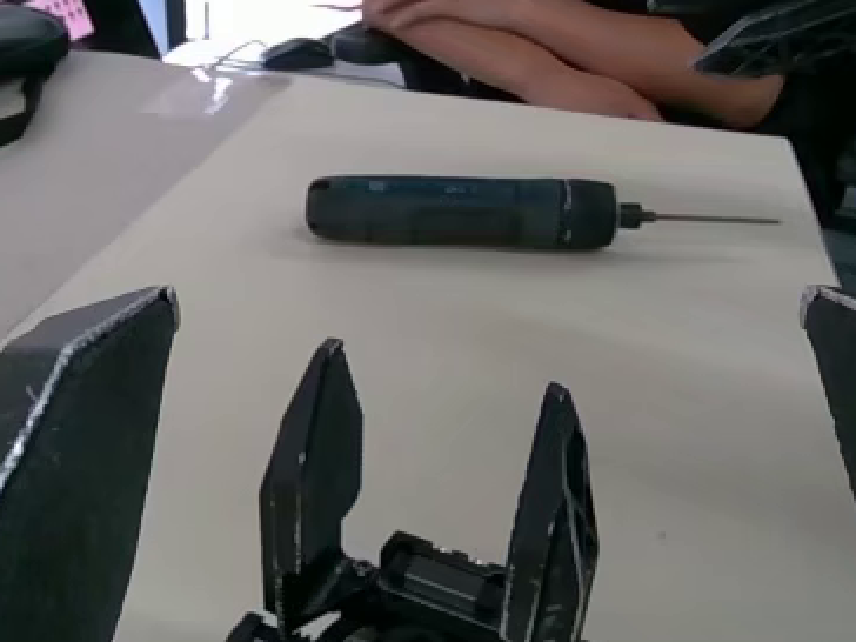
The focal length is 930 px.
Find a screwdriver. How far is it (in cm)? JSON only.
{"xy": [549, 215], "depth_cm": 50.8}
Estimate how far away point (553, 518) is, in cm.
17.8
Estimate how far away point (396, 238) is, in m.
0.517
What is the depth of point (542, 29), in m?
0.936
